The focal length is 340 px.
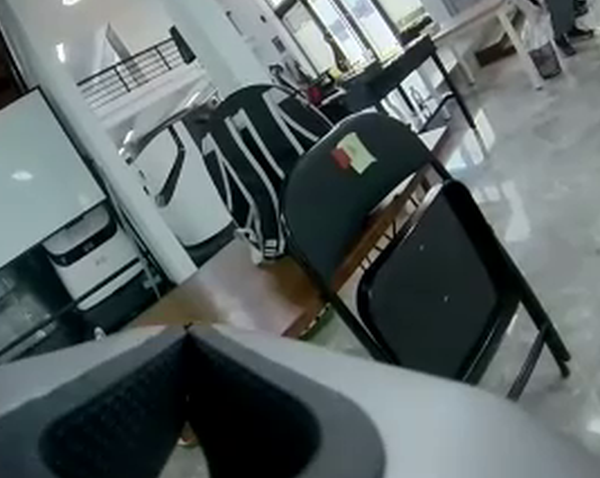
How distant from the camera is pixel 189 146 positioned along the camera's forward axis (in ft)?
6.845

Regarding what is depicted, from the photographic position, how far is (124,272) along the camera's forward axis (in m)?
2.255

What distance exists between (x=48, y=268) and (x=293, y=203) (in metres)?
2.381

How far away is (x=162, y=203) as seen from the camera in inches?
86.78

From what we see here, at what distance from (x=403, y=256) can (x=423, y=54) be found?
88.67 inches

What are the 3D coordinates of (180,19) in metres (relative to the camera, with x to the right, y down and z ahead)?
(-0.666, -1.347, 1.707)

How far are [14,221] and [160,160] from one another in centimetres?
106.0

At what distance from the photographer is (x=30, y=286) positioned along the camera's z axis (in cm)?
205.2

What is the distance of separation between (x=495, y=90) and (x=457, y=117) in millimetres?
507

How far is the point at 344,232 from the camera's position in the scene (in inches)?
28.11

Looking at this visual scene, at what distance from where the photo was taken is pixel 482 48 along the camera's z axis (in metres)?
3.900

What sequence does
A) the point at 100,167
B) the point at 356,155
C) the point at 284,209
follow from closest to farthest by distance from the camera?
the point at 284,209, the point at 356,155, the point at 100,167

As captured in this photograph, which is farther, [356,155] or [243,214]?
[243,214]

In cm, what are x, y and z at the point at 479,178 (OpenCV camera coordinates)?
(115.2, -33.7, 217.8)

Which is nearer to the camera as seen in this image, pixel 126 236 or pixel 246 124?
pixel 246 124

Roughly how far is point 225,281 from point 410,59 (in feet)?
6.974

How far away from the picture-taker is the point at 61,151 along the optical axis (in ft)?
5.731

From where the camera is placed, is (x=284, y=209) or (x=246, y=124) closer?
(x=284, y=209)

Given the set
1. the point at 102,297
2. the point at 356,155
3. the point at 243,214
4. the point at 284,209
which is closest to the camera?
the point at 284,209

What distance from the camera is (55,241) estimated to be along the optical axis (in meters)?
2.039

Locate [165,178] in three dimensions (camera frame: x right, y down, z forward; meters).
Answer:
(-0.897, -0.395, 2.148)

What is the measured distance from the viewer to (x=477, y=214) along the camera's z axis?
85.3 centimetres

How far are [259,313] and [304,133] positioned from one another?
399mm
